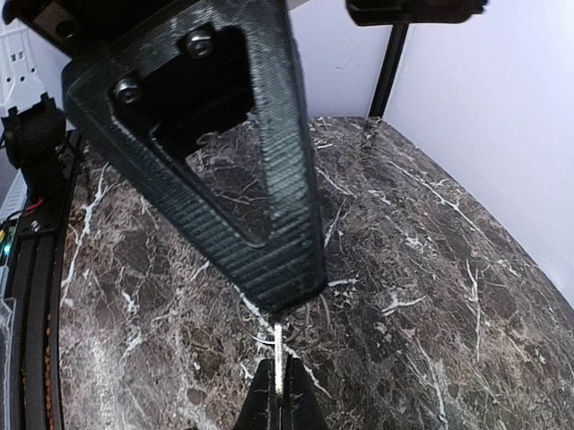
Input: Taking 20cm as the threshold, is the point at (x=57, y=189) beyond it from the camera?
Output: Yes
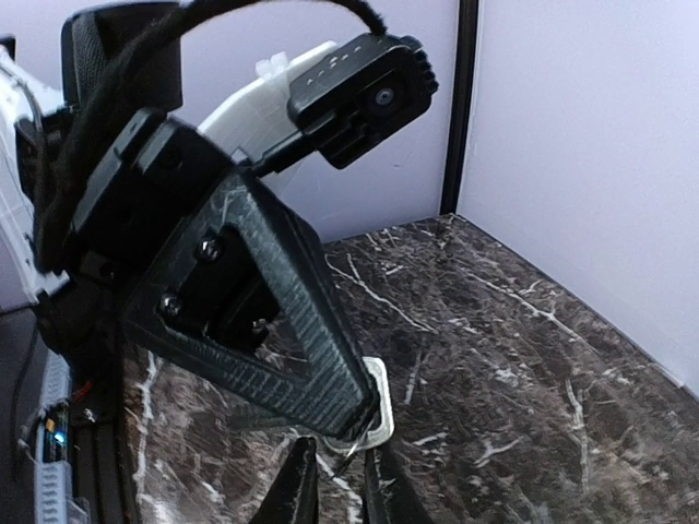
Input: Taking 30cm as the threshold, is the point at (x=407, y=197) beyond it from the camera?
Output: Yes
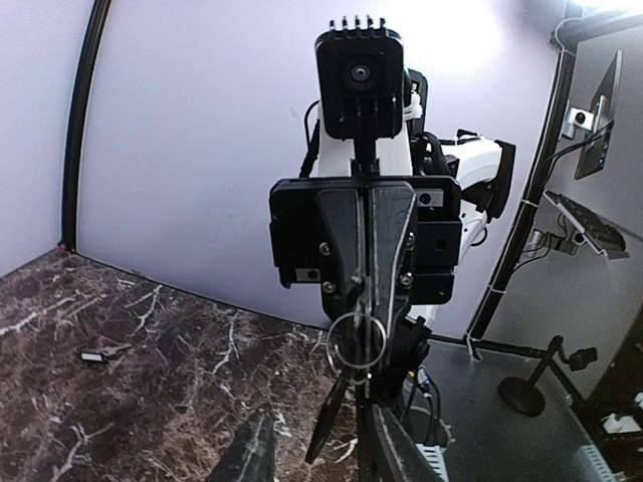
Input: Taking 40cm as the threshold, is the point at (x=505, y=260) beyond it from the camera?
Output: Yes
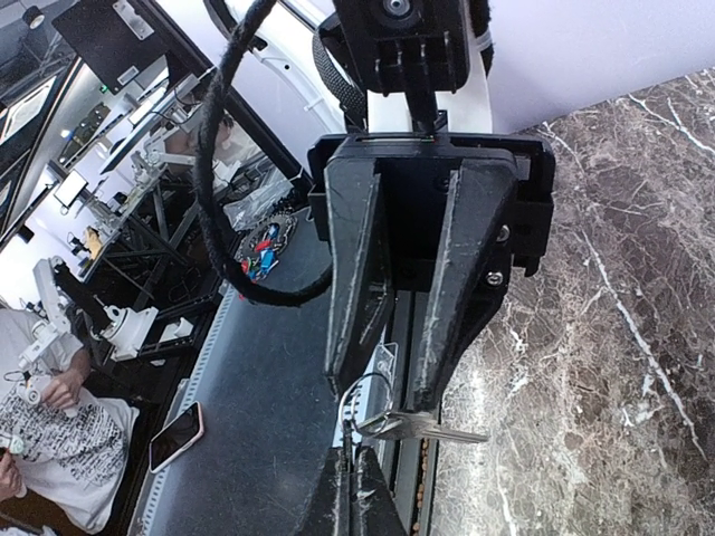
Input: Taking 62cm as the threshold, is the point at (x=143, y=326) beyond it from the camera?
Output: Yes
